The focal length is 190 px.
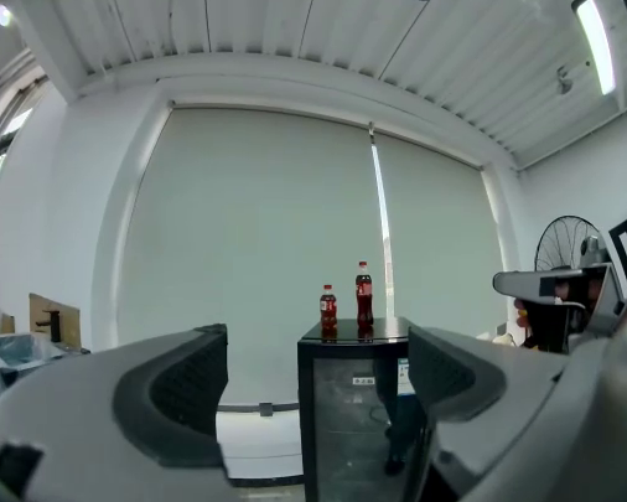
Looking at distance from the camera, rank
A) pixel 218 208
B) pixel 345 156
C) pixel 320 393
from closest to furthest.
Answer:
pixel 320 393, pixel 218 208, pixel 345 156

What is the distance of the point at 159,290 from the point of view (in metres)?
0.889

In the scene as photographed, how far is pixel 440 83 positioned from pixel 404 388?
2291 mm

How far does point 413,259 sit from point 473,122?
6.529 ft

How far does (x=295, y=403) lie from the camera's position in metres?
1.030

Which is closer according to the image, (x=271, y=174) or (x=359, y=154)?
(x=271, y=174)

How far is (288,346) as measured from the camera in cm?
101.4

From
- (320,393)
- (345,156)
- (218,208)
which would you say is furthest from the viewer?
(345,156)

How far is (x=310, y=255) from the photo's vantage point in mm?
1125

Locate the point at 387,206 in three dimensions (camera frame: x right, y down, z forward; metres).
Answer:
(0.560, -0.339, 1.327)

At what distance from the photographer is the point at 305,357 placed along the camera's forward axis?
1.553 feet

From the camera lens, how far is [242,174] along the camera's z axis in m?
1.119

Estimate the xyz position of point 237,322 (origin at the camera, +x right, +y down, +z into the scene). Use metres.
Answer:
(-0.422, 0.399, 0.966)

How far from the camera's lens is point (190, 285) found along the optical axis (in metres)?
0.938

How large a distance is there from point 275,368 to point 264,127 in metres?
1.636

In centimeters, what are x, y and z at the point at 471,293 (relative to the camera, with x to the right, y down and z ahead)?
(147.1, 41.5, 139.9)

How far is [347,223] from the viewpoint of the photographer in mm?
1221

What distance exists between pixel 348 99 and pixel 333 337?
1686 millimetres

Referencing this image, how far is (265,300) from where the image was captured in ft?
3.351

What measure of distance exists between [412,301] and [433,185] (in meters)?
1.121

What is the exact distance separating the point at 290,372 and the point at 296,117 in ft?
5.974

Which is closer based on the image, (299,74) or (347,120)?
(299,74)
